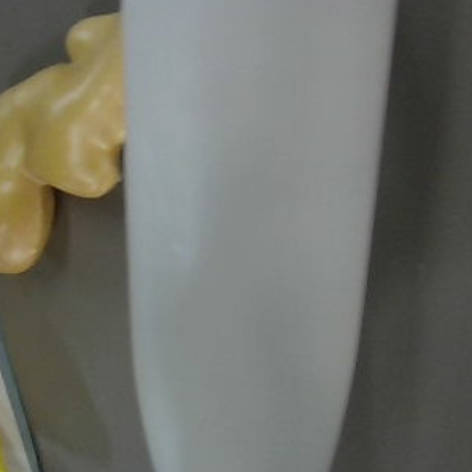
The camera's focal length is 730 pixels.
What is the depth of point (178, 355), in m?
0.129
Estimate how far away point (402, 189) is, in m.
0.208
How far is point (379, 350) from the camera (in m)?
0.227
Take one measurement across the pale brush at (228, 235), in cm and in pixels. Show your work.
Physical size: about 4.5 cm
Edge pixels: (127, 235), (371, 235)
Apparent size = 371 - 127 = 244 px
